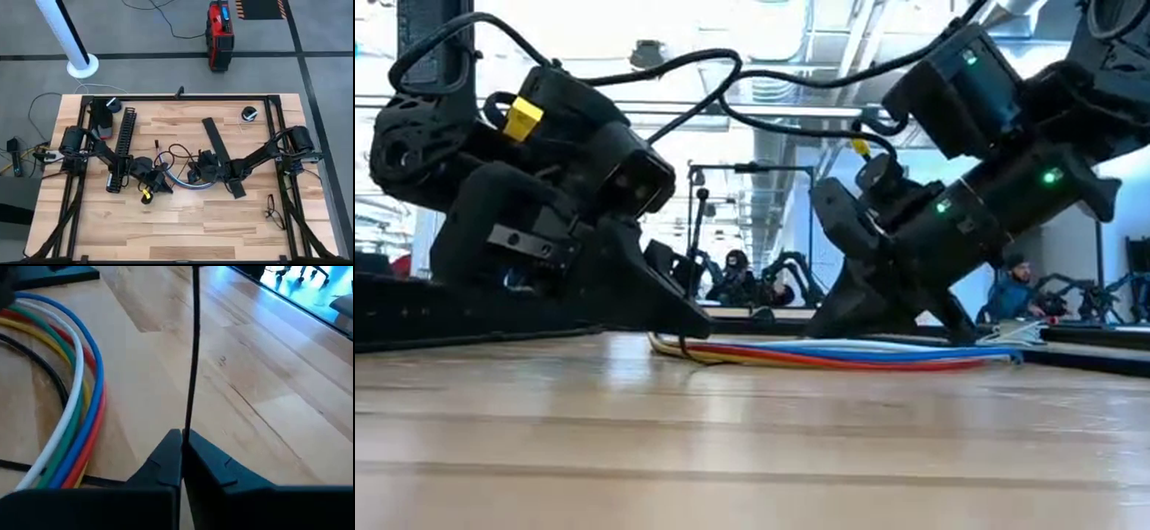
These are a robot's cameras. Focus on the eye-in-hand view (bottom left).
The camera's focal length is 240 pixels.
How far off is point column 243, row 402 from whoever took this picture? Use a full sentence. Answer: Point column 243, row 402 has a depth from the camera of 16.7cm.
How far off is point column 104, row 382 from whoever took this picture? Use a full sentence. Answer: Point column 104, row 382 has a depth from the camera of 15.6cm.
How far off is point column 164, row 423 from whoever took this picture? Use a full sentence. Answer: Point column 164, row 423 has a depth from the camera of 14.1cm.
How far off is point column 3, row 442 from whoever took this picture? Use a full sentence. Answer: Point column 3, row 442 has a depth from the camera of 11.3cm.
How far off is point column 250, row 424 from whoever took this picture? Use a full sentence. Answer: Point column 250, row 424 has a depth from the camera of 15.3cm.
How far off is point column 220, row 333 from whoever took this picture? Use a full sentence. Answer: Point column 220, row 333 has a depth from the camera of 23.7cm.
